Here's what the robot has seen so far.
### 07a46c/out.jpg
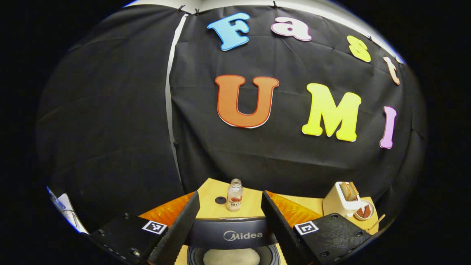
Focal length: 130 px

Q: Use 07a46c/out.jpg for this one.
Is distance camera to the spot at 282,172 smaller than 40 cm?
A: no
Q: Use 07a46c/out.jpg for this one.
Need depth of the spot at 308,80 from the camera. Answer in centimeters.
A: ~54.0 cm
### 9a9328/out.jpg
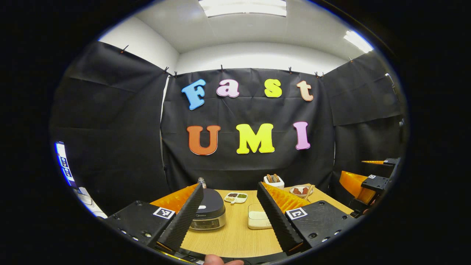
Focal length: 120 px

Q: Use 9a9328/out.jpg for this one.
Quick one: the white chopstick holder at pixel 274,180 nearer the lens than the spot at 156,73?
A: yes
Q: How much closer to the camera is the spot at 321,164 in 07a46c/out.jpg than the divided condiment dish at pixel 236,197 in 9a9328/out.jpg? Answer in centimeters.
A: 15.9 cm
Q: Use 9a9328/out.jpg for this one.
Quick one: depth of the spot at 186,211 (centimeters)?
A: ~7.9 cm
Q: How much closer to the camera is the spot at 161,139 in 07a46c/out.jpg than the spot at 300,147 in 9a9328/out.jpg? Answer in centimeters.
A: 18.8 cm
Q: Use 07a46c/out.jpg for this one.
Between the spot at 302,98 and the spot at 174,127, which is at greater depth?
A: the spot at 174,127
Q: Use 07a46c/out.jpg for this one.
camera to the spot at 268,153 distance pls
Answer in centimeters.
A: ~65.1 cm
